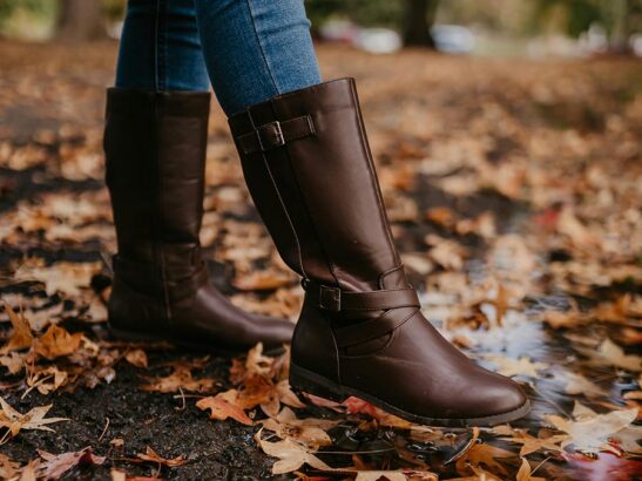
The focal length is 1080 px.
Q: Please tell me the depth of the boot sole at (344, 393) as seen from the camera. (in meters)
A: About 1.22 m.
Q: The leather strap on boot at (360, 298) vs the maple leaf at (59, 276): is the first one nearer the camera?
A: Yep.
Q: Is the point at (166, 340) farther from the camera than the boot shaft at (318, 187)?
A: Yep.
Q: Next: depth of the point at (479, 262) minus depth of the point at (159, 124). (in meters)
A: About 0.63 m.
